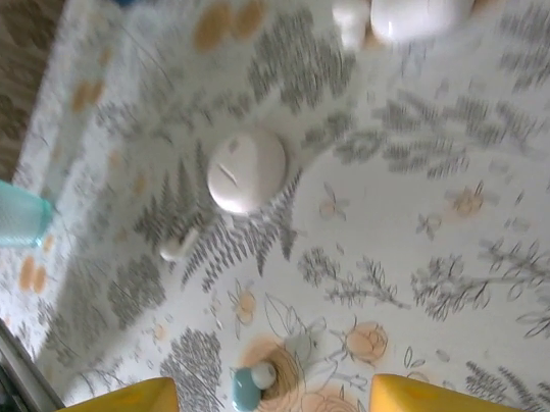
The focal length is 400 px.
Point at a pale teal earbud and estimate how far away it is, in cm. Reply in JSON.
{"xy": [253, 379], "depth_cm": 19.2}
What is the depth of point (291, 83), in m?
0.229
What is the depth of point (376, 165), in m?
0.184
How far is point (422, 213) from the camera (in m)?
0.165
